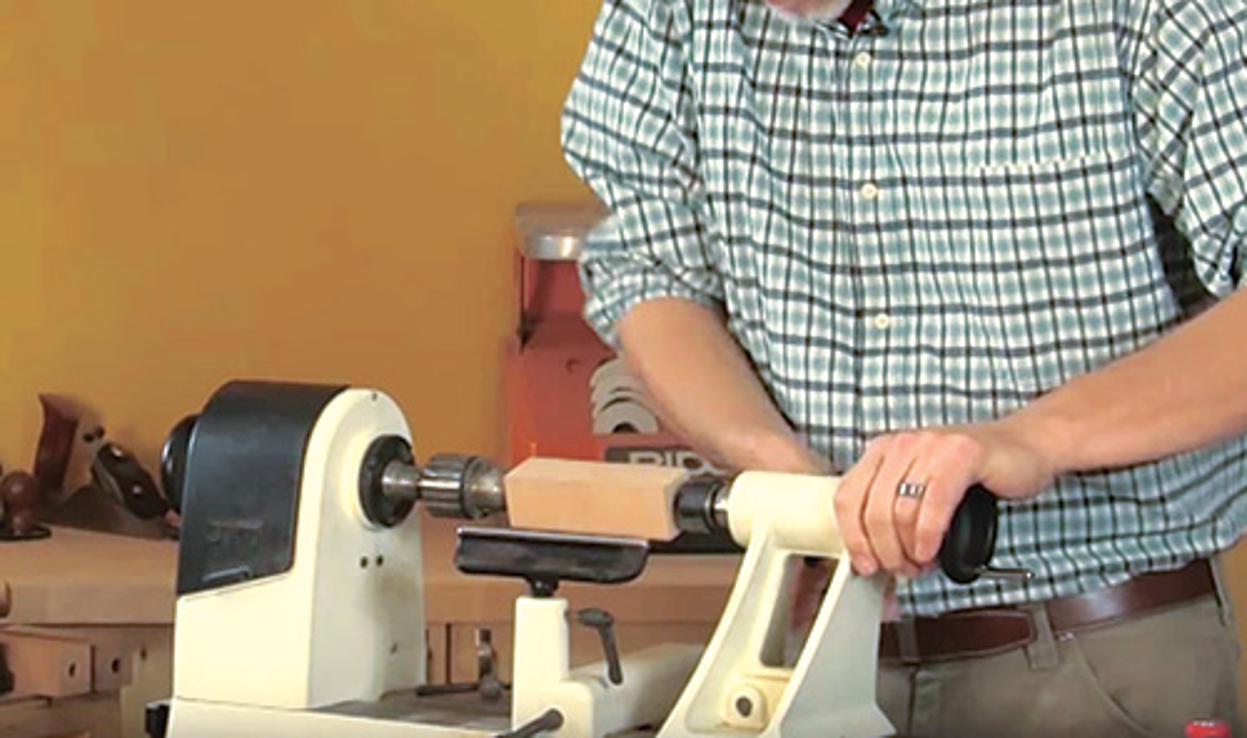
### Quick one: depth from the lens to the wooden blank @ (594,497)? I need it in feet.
10.2

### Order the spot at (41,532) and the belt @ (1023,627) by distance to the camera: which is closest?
belt @ (1023,627)

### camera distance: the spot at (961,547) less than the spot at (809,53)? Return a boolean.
True

